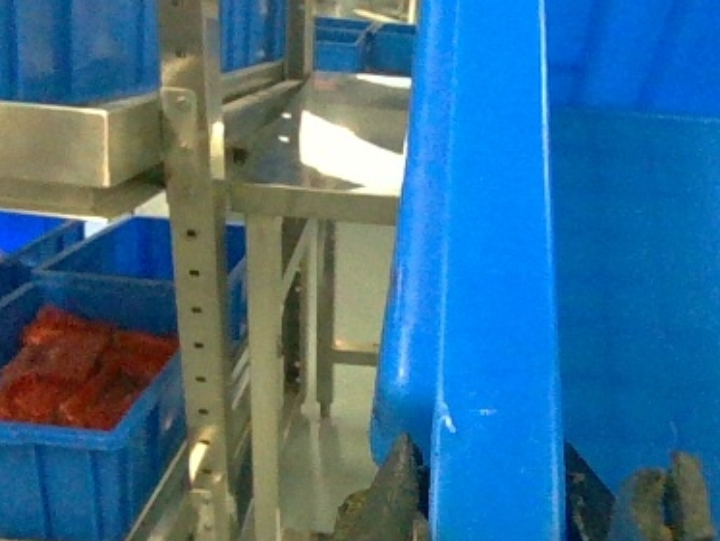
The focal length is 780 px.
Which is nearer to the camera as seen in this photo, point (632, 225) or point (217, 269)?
point (632, 225)

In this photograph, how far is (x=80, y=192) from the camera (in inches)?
29.58

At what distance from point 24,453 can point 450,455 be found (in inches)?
39.10

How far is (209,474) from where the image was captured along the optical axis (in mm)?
1068

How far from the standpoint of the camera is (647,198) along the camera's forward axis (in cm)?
29.4

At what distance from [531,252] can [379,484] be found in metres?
0.034

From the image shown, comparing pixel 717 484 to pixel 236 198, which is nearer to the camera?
pixel 717 484

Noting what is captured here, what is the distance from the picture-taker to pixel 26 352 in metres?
1.301

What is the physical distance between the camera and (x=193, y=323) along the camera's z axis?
96.3 centimetres

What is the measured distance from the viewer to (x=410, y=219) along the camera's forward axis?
0.115 meters

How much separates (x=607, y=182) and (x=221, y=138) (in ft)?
2.149

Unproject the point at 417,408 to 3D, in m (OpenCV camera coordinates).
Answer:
(0.007, 0.017, 0.094)

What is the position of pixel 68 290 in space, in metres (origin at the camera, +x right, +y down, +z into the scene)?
(-0.508, 0.036, 1.411)

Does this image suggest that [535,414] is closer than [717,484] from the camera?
Yes

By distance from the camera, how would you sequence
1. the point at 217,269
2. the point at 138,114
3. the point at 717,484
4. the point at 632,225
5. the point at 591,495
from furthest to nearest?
1. the point at 217,269
2. the point at 138,114
3. the point at 632,225
4. the point at 717,484
5. the point at 591,495

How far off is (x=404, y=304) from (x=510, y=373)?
0.84 inches

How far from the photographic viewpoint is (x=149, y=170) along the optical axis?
2.773 feet

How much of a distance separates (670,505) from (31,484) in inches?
40.89

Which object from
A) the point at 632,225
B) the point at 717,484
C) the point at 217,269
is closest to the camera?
the point at 717,484

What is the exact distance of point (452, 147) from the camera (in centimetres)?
10.9

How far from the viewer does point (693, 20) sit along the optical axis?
0.896 ft

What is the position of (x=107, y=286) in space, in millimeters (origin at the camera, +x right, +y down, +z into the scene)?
(-437, 29, 1399)

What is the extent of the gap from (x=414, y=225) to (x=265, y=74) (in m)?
1.285
